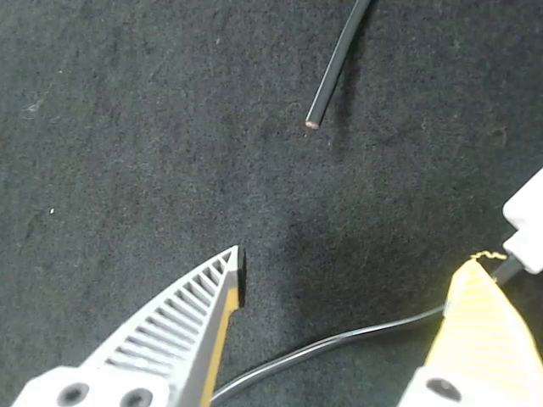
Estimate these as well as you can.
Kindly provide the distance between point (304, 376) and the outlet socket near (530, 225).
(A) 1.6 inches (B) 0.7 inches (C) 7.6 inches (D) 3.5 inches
D
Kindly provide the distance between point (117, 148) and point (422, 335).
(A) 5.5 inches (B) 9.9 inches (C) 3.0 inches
A
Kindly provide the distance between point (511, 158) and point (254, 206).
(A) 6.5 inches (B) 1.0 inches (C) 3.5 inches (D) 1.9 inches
C
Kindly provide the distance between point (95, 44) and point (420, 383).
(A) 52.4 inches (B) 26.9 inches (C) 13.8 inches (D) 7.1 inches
D
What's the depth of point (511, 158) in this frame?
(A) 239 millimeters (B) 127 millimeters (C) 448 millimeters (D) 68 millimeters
B
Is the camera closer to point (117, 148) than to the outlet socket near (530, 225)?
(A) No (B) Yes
A
